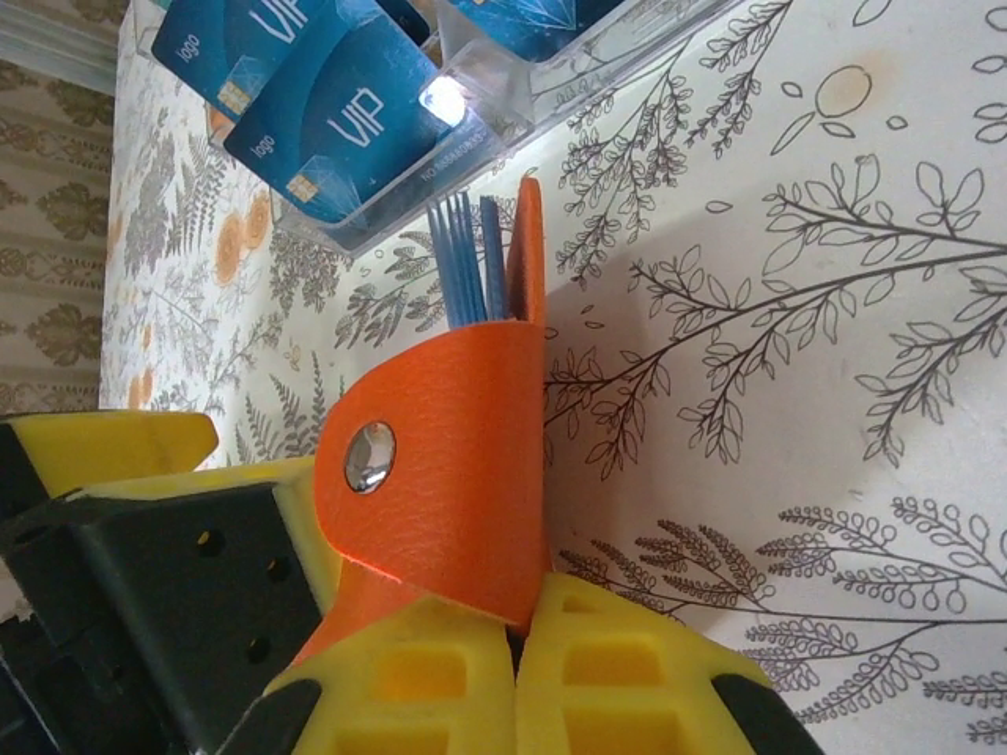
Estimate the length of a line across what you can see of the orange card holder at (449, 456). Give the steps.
Physical size ≈ 2.9 cm
Edge pixels: (328, 418), (542, 416)
Size in pixels = √((542 − 328)² + (418 − 416)²) = 214 px
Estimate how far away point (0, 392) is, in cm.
60.1
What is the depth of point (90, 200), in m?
0.685
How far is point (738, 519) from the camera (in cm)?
11.4
